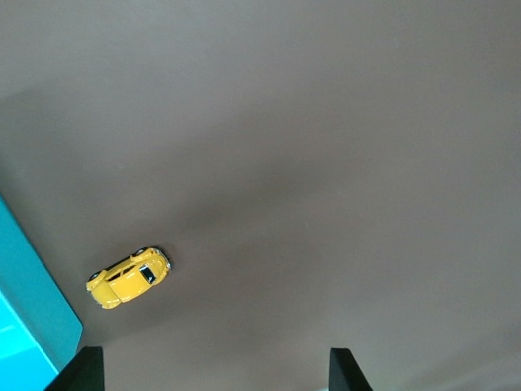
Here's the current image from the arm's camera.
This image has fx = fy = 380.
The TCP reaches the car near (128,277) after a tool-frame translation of 12.2 cm to the left, 4.0 cm down and 27.5 cm forward.
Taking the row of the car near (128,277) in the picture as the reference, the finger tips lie below it.
